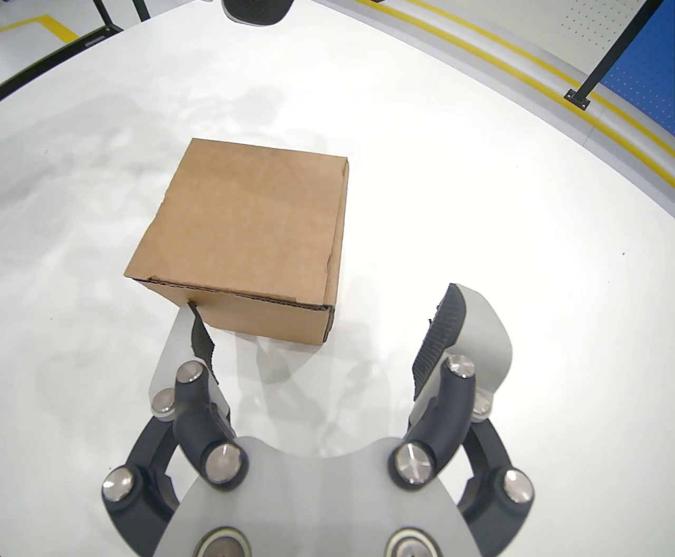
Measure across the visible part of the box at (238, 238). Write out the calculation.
Real span ≈ 8.4 cm
Opposite edges: (148, 227), (341, 252)
Span in the image = √((341 − 148)² + (252 − 227)²) = 195 px
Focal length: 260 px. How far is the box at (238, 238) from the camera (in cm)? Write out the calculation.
Distance = focal length × real span / span in the image = 260 × 8.4 / 195 = 11.2 cm
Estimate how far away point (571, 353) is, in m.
0.180
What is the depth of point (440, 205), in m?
0.224
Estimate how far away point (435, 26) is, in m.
1.478
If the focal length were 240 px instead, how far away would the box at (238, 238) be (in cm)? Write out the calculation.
Distance = focal length × real span / span in the image = 240 × 8.4 / 195 = 10.3 cm
